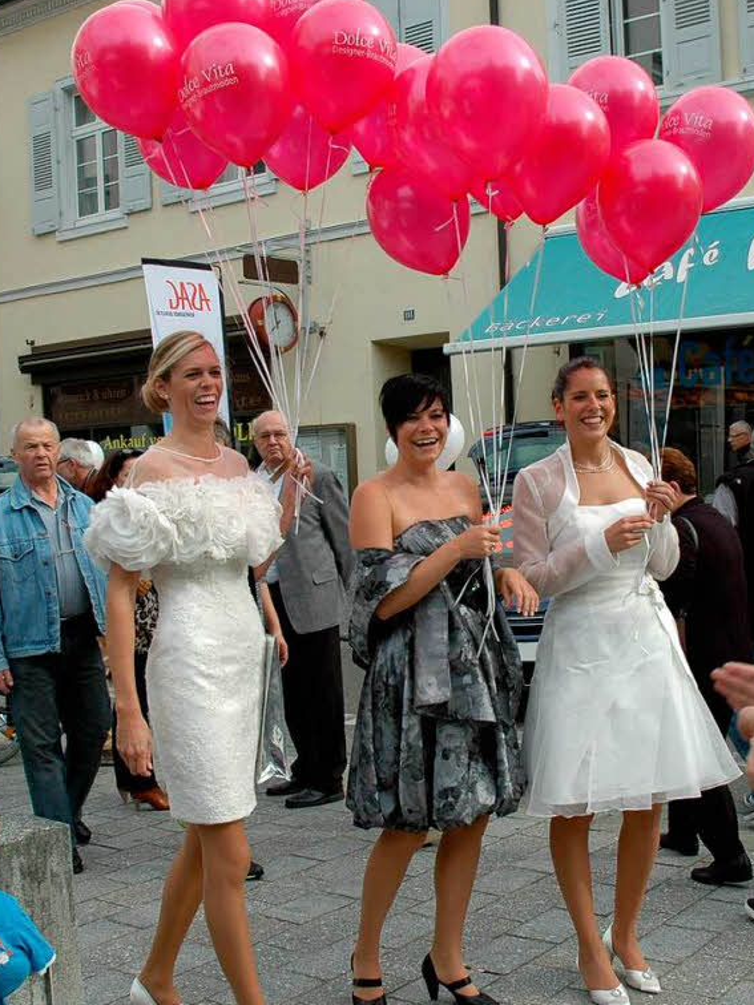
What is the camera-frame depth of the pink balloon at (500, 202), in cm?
504.3
